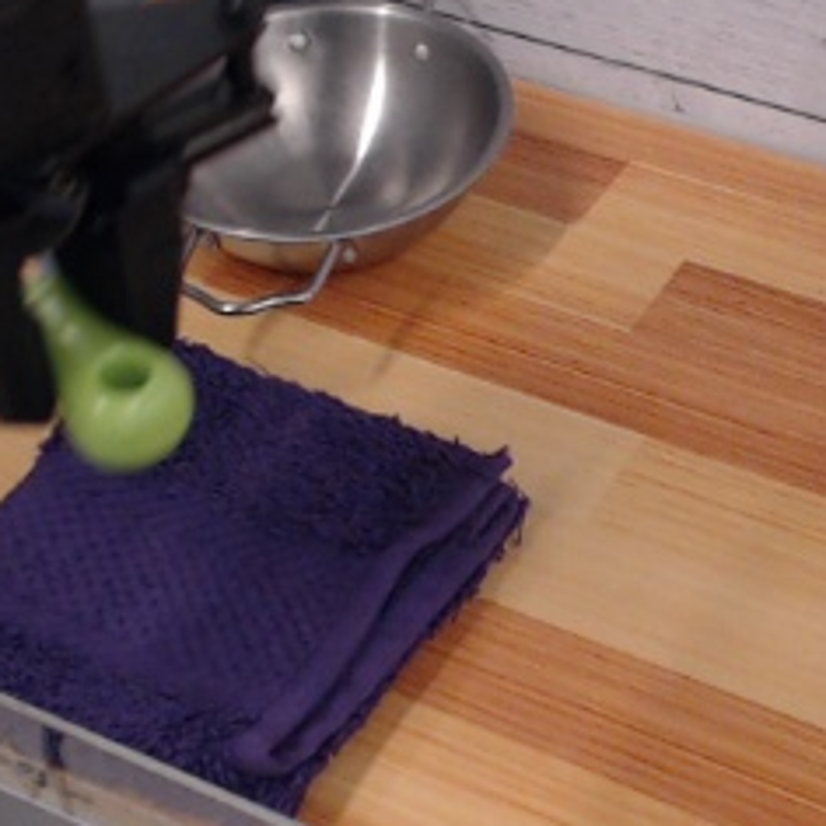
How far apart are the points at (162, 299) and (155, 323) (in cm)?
0.6
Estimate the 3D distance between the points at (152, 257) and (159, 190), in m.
0.015
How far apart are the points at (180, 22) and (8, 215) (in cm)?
4.6
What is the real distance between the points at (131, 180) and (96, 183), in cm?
0.8
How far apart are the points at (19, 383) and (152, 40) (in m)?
0.067
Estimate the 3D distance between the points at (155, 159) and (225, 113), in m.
0.020
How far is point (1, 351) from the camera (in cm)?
38.0
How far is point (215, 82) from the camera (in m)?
0.398
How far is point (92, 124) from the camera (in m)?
0.363
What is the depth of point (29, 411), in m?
0.398
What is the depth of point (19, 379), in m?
0.389
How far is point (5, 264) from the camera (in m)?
0.367
